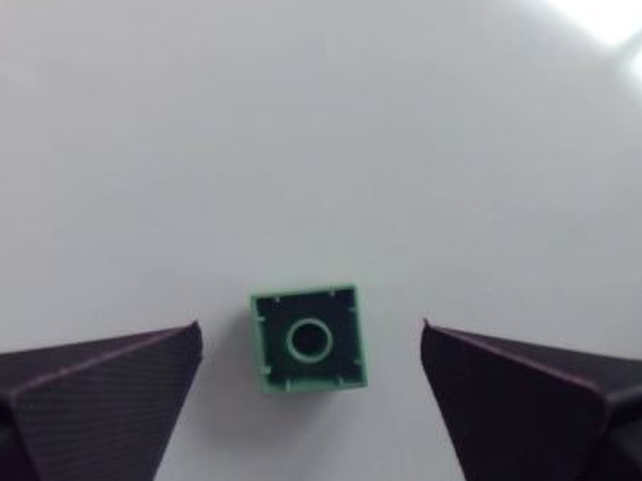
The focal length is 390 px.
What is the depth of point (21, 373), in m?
0.045
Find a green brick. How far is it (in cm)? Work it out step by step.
Position in the image: (304, 319)
Opposite edges: (257, 346), (359, 335)
Size in the image = √((359 - 257)² + (346 - 335)²) = 103 px
True size ≈ 3.1 cm
Distance from the camera = focal length · true size / size in the image = 390 · 3.1 / 103 = 11.7 cm
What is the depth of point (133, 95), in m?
0.143
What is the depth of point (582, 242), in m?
0.137
